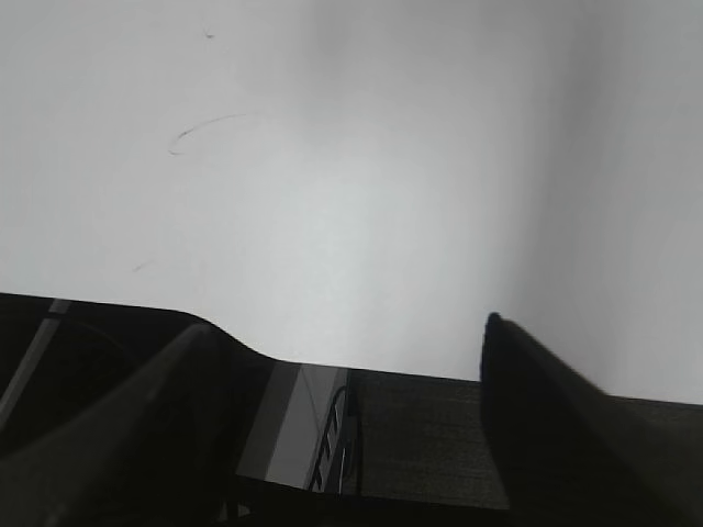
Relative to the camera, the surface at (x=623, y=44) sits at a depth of 23.7 cm.
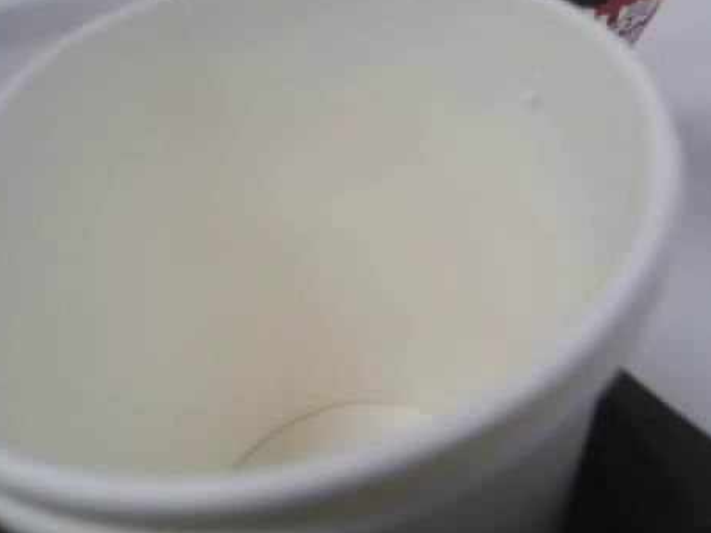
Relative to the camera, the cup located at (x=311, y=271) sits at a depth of 13.9 cm.
